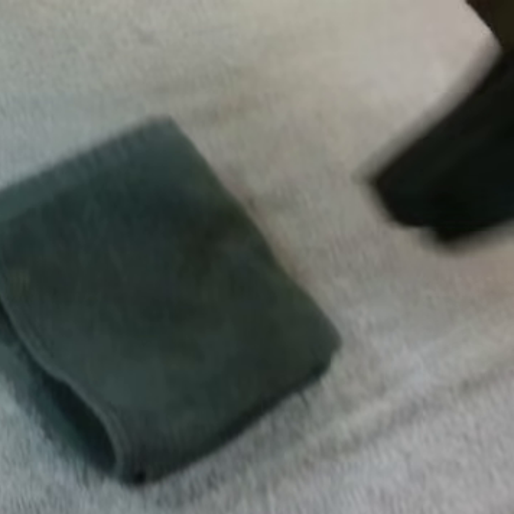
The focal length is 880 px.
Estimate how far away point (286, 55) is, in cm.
53.6
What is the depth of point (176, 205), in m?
0.432
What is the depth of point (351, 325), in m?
0.455
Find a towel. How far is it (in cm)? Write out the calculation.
Location: (127, 296)
Opposite edges: (34, 176), (232, 435)
Size in pixels = sqrt((232 - 34)**2 + (435 - 176)**2) = 326 px
Real size ~ 15.2 cm
Depth = focal length * real size / size in pixels = 880 * 15.2 / 326 = 41.0 cm
